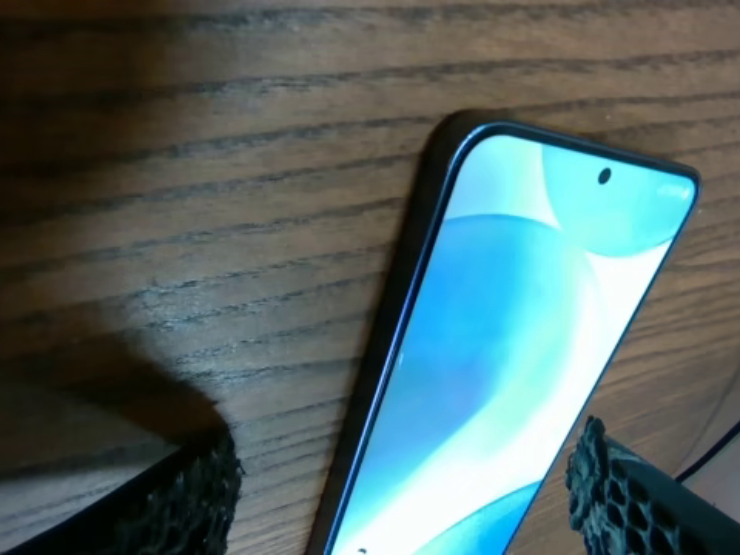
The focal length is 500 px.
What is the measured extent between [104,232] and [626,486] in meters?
0.09

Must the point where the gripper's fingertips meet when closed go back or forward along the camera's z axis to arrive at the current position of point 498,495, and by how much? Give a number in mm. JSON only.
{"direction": "forward", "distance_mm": 51}

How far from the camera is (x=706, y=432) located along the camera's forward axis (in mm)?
241

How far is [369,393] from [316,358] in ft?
0.04

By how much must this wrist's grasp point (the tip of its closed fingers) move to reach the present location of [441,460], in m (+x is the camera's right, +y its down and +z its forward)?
(0.011, 0.011, 0.027)

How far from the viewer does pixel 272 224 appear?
0.08 m

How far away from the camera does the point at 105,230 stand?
7.0cm

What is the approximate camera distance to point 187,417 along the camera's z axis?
3.61 inches

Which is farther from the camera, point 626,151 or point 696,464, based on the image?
point 696,464

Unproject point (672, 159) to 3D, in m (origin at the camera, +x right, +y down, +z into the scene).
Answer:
(0.075, -0.029, 0.117)

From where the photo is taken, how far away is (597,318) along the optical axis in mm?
121

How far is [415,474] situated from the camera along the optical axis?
120 mm

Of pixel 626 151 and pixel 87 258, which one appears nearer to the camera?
pixel 87 258

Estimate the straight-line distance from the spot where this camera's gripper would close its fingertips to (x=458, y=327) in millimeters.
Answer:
27

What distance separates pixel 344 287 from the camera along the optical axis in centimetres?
9.3

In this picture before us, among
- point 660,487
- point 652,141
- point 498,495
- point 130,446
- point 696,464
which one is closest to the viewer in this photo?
point 660,487

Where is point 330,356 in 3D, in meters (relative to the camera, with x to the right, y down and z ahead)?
(-0.008, 0.016, 0.100)

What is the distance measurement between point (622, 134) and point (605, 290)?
36mm

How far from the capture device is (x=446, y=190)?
0.269 ft

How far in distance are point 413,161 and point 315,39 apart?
25mm

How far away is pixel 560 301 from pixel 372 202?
0.05 meters

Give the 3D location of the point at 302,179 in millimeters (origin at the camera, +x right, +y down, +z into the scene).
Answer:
(-10, -15, 79)

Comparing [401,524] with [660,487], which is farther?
[401,524]

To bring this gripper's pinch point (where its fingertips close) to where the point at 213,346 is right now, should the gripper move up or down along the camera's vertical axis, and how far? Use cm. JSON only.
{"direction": "up", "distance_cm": 2.2}

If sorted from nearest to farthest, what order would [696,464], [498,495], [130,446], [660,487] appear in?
[660,487], [130,446], [498,495], [696,464]

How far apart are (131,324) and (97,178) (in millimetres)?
23

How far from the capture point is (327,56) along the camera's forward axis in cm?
7.1
